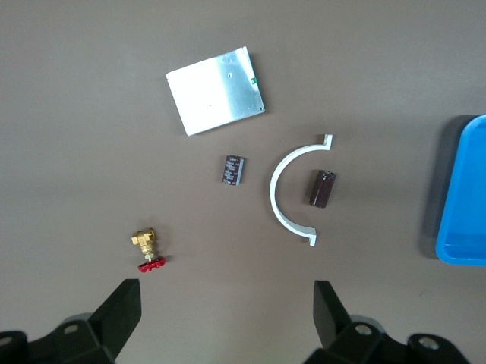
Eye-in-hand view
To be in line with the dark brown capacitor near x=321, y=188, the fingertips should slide 0.138 m to the right.
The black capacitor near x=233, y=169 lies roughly 0.340 m from the fingertips.
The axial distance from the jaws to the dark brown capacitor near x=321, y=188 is 0.337 m.
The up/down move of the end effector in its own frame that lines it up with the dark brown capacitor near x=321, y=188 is 0.027 m up.
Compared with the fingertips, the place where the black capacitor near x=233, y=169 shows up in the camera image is higher.
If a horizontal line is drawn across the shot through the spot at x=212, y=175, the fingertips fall below it.
